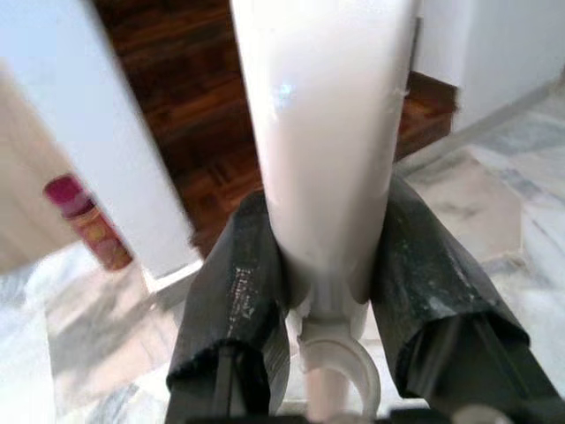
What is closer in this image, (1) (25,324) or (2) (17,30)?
(2) (17,30)

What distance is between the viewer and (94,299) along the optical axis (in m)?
1.01

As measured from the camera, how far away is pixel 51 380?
85.9cm

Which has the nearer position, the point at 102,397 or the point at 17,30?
the point at 17,30

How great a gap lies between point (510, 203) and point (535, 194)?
0.08 m

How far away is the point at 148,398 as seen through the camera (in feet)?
2.61

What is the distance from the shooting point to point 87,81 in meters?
0.57

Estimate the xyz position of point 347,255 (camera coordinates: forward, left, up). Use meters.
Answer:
(0.065, -0.011, -0.009)

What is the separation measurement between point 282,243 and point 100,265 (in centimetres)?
118.9

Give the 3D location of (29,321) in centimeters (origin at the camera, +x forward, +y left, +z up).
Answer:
(99.2, 70.7, -31.6)

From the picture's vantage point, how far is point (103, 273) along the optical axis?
1.07 metres

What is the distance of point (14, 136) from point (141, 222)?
1.536 ft

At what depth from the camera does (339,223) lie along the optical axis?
60 mm

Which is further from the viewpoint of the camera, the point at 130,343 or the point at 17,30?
the point at 130,343

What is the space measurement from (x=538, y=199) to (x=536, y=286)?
0.31 m

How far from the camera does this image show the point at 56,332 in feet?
3.12

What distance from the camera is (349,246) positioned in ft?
0.21
